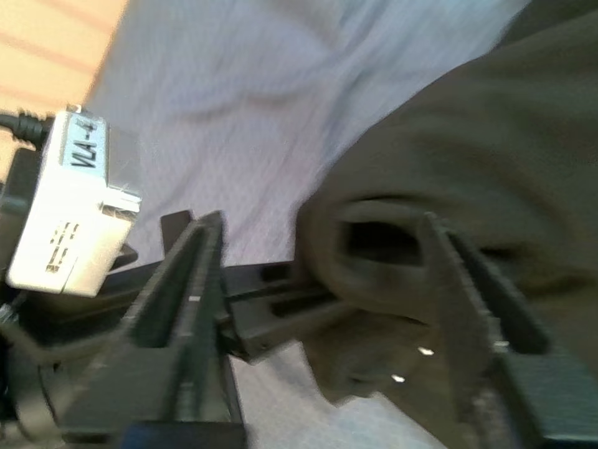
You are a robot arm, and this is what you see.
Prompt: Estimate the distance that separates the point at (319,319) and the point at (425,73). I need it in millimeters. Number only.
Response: 159

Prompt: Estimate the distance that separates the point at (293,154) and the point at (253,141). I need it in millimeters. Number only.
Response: 36

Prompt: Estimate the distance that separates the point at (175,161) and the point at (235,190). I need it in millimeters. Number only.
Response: 69

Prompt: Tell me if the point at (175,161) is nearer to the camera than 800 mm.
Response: yes

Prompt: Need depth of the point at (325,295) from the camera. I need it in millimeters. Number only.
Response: 178

